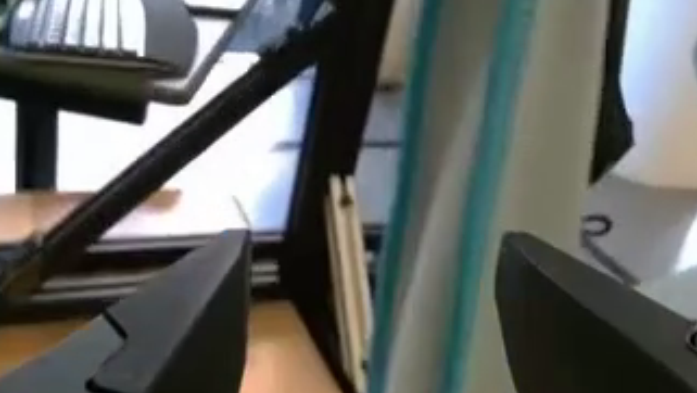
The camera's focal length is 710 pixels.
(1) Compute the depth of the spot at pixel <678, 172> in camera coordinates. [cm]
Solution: 291.2
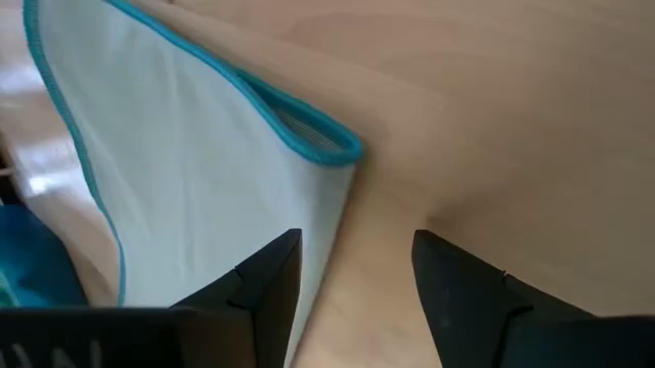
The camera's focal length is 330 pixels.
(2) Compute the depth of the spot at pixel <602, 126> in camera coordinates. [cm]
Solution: 7.5
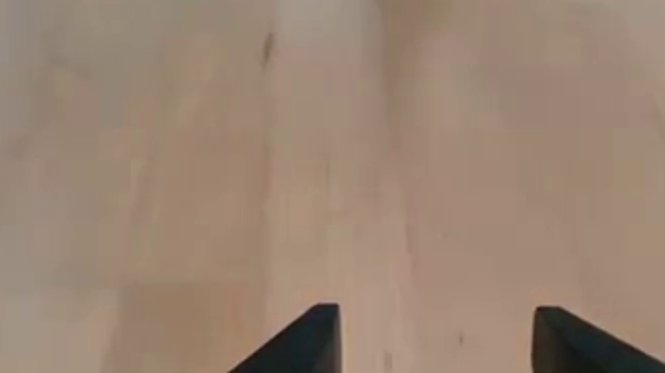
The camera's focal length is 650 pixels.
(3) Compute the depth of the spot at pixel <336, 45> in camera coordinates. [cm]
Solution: 30.0
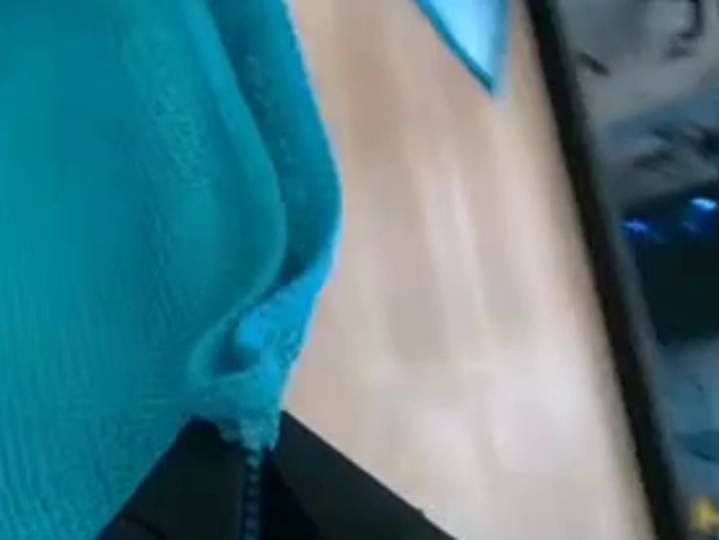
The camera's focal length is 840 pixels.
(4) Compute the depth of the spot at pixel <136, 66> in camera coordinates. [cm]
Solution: 12.9
